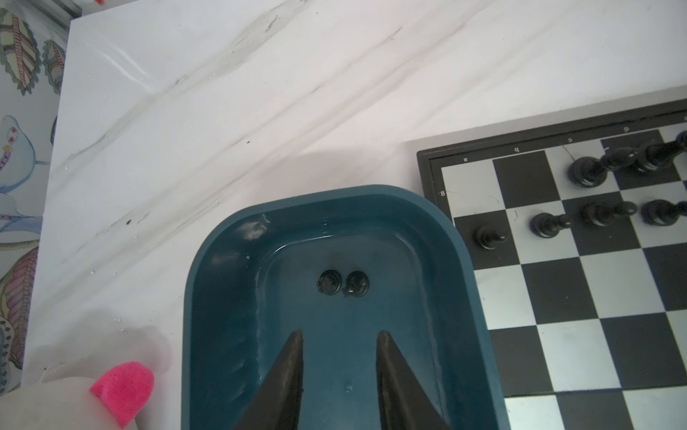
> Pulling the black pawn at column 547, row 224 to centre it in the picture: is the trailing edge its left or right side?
Right
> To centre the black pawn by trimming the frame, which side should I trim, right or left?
Left
